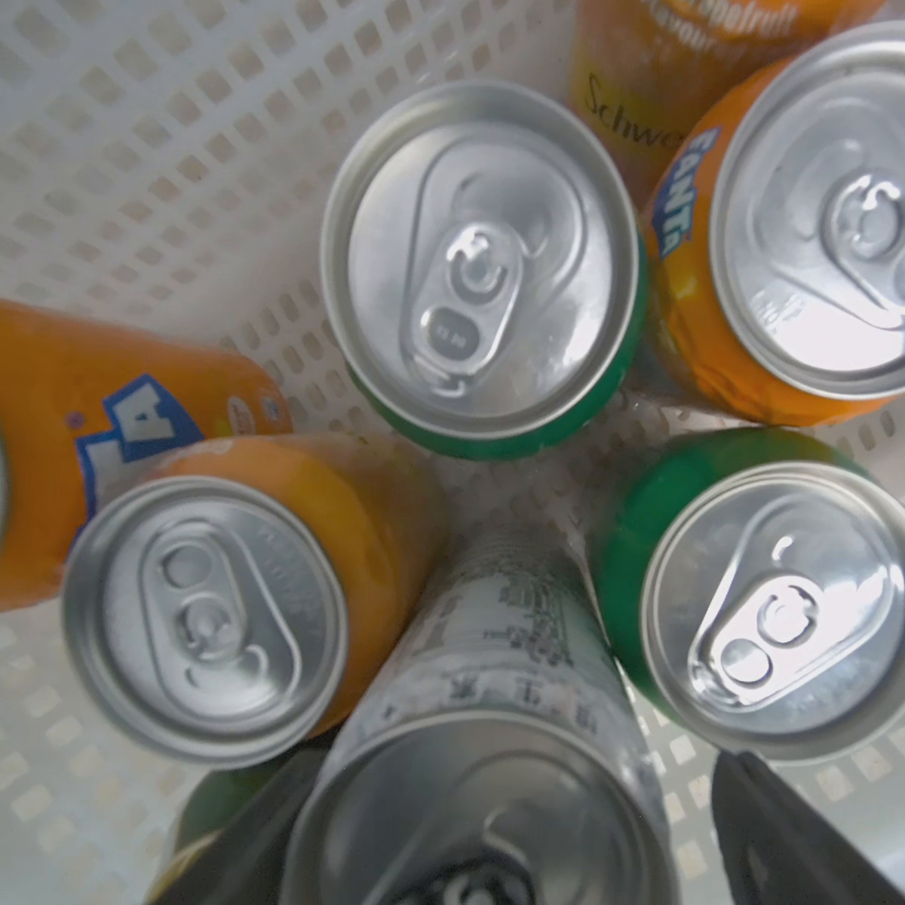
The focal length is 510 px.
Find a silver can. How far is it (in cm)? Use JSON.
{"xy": [205, 620], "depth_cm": 9.5}
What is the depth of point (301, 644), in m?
0.095
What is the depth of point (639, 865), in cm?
6.7
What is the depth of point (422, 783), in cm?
6.8
